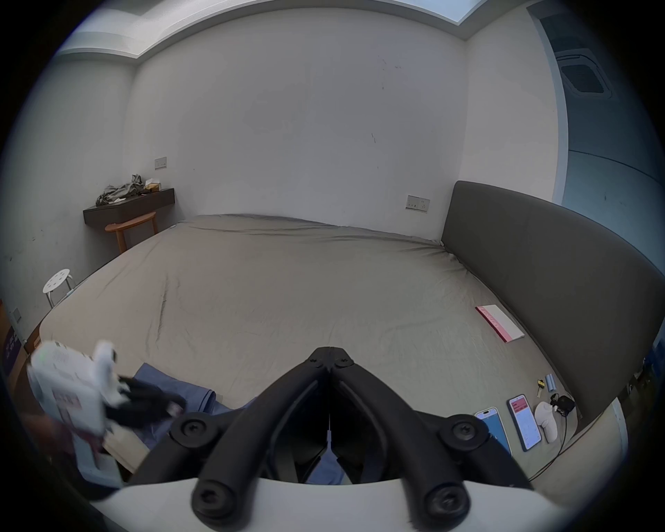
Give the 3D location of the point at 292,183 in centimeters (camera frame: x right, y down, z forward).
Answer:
(-28.2, -57.6, 127.0)

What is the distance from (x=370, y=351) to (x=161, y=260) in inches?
37.36

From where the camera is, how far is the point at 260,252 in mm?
871

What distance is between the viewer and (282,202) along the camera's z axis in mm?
1330

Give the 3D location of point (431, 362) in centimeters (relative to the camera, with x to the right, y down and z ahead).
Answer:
(25.4, 24.7, 42.8)

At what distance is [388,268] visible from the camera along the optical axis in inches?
34.42

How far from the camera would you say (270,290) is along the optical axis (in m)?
0.628

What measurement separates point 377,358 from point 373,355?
0.033ft

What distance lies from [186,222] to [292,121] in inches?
41.34

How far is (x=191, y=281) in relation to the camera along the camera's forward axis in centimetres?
59.7

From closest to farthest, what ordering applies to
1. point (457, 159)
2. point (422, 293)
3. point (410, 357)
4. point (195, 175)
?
point (410, 357), point (422, 293), point (457, 159), point (195, 175)

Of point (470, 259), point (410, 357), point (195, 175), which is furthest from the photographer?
point (195, 175)

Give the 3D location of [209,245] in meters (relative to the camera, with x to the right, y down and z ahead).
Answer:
(-0.634, -0.107, 0.877)

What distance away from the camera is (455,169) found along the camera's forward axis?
45.32 inches

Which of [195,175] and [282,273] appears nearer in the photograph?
[282,273]

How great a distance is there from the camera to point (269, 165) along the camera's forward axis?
121.4 centimetres

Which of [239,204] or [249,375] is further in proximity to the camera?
[239,204]

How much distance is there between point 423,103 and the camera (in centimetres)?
95.4

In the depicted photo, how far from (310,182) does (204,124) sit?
3.336ft

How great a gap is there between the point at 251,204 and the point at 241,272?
2.763 ft

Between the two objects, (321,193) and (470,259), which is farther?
(321,193)

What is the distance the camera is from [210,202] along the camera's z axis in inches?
52.48

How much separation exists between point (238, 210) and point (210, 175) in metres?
0.383
